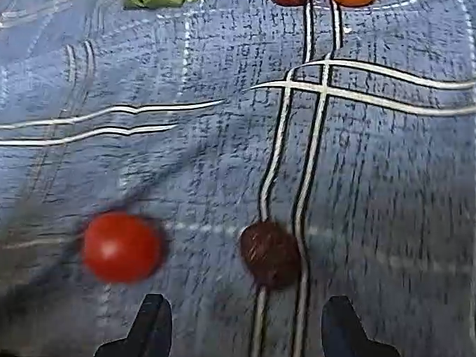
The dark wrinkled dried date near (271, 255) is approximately twenty millimetres in width.
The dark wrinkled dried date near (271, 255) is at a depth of one hundred fifty-six millimetres.
